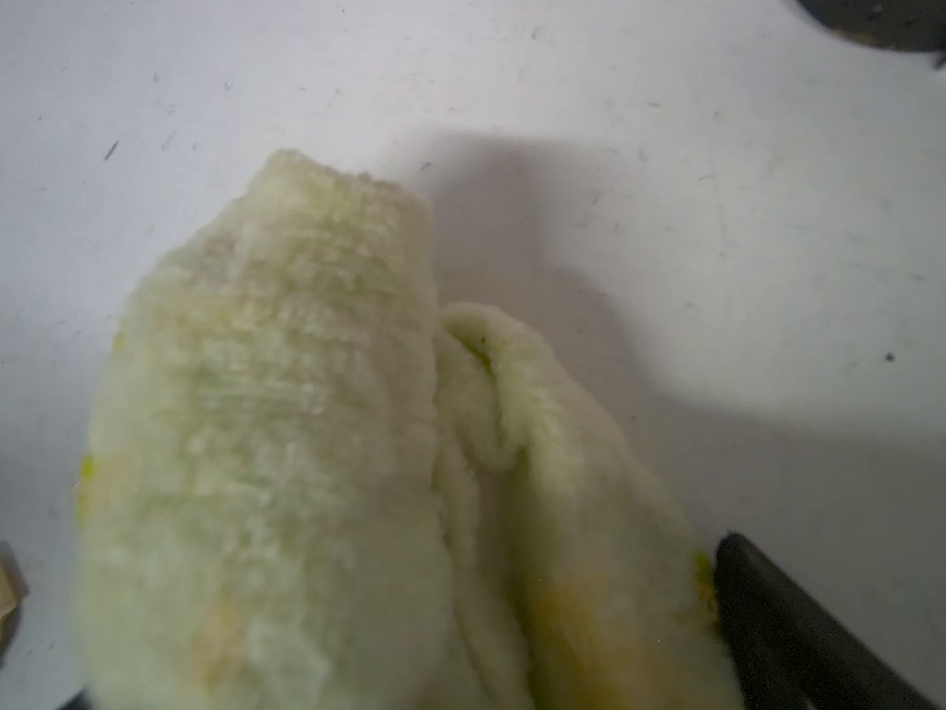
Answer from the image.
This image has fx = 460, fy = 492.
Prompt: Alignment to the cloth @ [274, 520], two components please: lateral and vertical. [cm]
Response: 2.6 centimetres to the left, then 4.4 centimetres up.

